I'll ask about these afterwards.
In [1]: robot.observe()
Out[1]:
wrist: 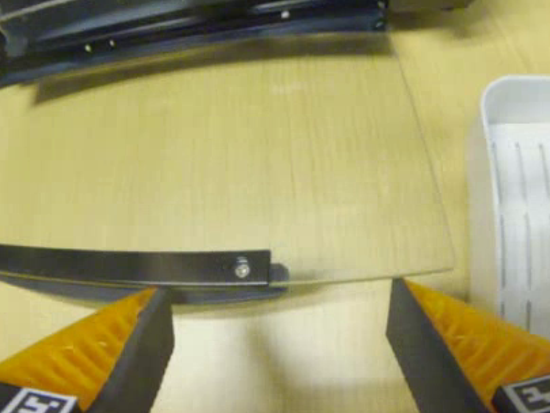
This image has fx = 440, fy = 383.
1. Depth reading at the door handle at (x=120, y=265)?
19 cm
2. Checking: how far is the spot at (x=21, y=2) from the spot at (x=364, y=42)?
25 cm
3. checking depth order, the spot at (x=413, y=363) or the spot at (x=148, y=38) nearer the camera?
the spot at (x=413, y=363)
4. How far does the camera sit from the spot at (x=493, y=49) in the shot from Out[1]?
24 cm
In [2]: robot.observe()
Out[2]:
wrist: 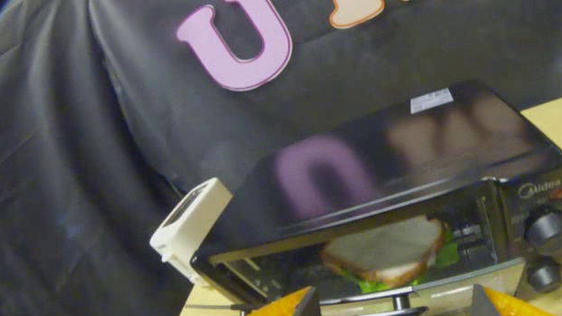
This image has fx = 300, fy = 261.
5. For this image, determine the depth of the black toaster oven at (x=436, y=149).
21 cm
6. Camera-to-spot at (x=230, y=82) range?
75 cm
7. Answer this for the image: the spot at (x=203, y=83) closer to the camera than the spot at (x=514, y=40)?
nope
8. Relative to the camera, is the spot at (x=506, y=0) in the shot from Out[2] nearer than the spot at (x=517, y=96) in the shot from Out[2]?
yep
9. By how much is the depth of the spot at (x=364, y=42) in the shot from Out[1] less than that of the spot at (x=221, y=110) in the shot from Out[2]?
54 cm
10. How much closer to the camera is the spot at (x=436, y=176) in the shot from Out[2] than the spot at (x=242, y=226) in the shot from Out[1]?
6 cm
